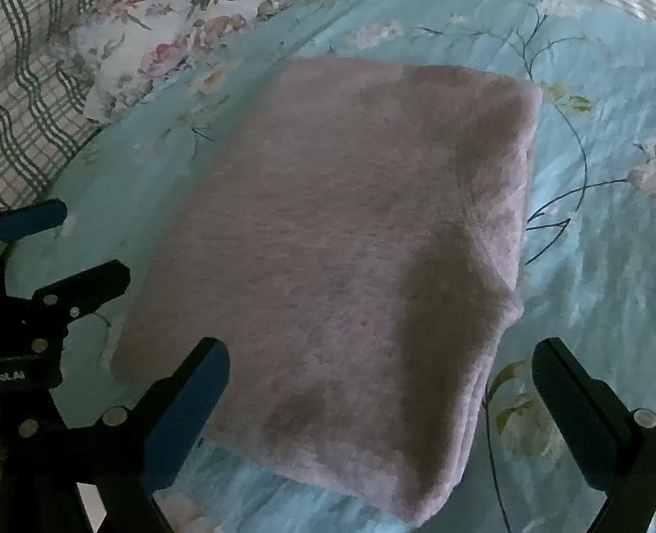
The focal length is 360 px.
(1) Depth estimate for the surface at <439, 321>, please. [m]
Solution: 0.145 m
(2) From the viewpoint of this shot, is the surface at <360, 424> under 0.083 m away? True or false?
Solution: false
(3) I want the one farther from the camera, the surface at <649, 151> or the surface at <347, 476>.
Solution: the surface at <649, 151>
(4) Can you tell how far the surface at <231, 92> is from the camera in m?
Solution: 0.400 m
